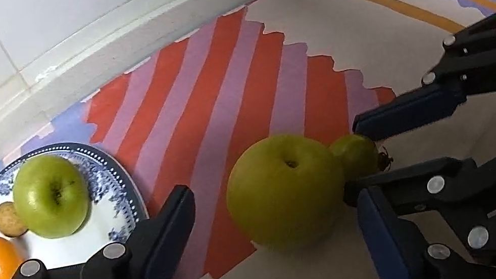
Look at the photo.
The real-world width of the large yellow-green fruit is close to 0.05 m.
The large yellow-green fruit has a depth from the camera of 0.11 m.
